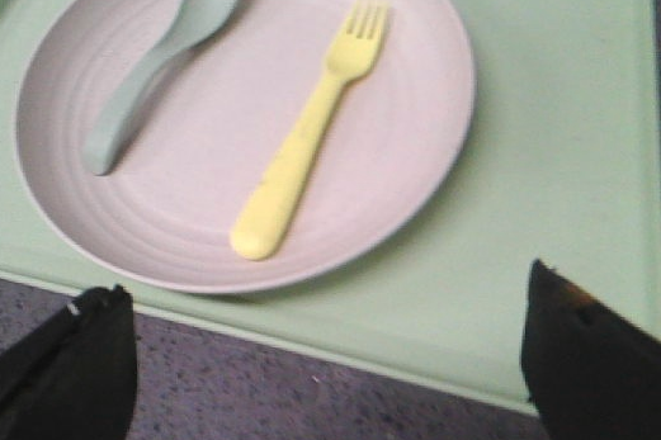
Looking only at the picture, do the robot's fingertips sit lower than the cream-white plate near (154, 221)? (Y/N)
Y
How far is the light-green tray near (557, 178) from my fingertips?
20.8 centimeters
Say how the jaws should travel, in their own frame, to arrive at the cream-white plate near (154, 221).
8.0 centimeters left / 6.4 centimeters down / 17.3 centimeters forward
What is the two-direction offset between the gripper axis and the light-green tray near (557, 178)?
11.0 centimeters right / 4.1 centimeters down
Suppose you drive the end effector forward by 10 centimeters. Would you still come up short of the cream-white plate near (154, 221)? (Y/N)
Y
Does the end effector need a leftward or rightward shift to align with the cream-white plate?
left
